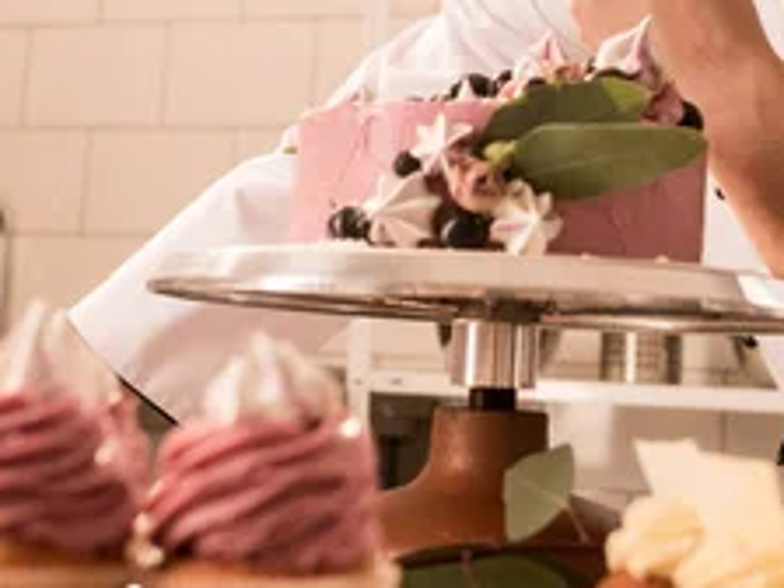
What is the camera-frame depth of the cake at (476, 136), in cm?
98.7
